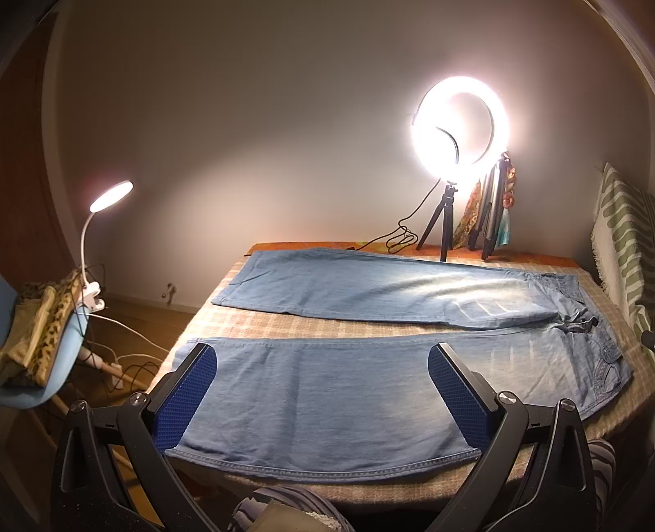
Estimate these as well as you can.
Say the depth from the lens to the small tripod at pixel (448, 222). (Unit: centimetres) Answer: 57.0 centimetres.
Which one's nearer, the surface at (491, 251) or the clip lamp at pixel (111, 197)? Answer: The clip lamp at pixel (111, 197).
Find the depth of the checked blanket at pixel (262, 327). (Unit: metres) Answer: 0.449 metres.
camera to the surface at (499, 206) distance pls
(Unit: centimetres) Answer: 54.7 centimetres.
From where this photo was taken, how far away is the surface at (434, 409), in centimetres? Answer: 27.7 centimetres.
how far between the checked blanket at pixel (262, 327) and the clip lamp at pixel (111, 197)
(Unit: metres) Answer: 0.404 metres.
